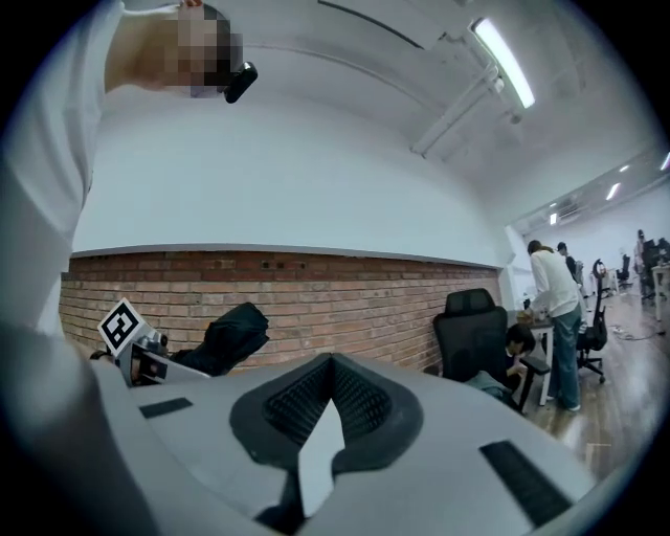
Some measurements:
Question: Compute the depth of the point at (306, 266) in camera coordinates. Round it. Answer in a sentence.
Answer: Seen from the camera, the point at (306, 266) lies at a depth of 33 inches.

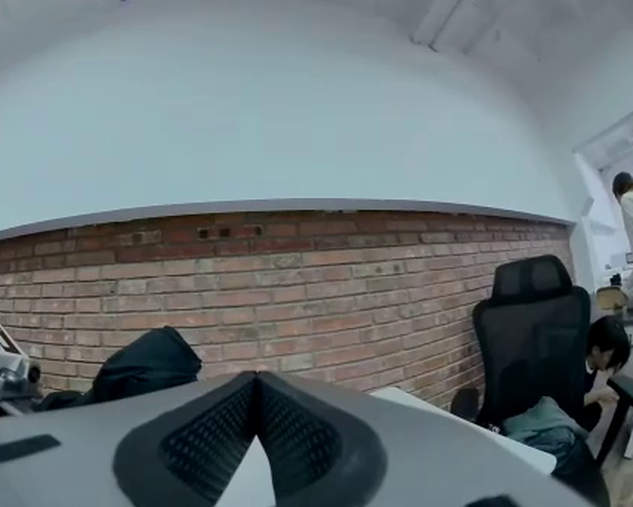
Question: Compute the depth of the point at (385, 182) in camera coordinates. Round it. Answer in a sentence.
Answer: Seen from the camera, the point at (385, 182) lies at a depth of 31 inches.

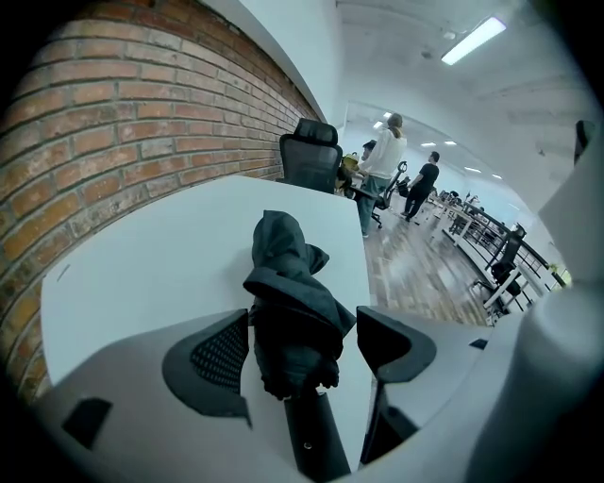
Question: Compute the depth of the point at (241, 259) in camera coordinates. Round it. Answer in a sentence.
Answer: Seen from the camera, the point at (241, 259) lies at a depth of 8 inches.

